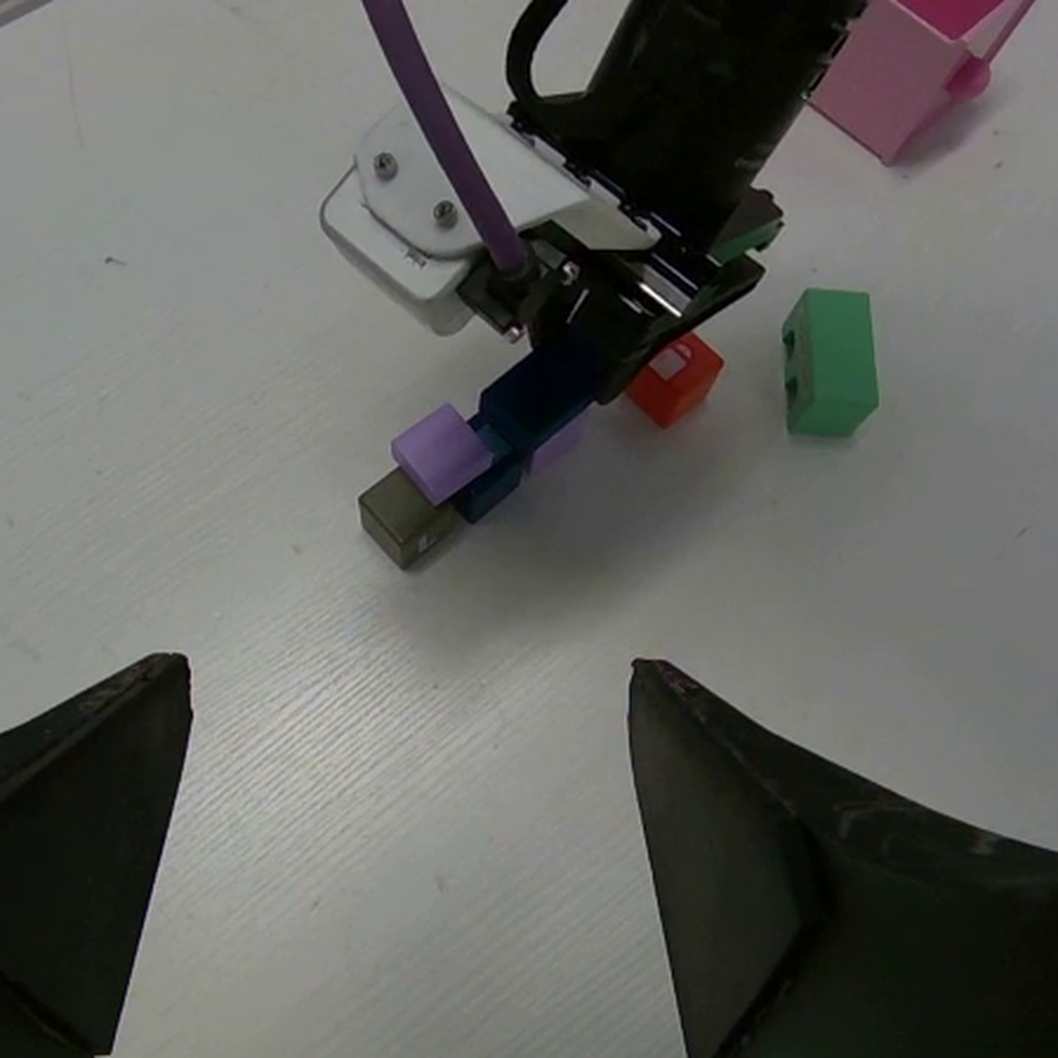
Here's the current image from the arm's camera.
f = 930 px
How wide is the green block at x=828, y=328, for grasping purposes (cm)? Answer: 3.8 centimeters
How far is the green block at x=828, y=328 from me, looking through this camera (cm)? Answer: 41.2 centimeters
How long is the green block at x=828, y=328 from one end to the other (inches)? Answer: 2.6 inches
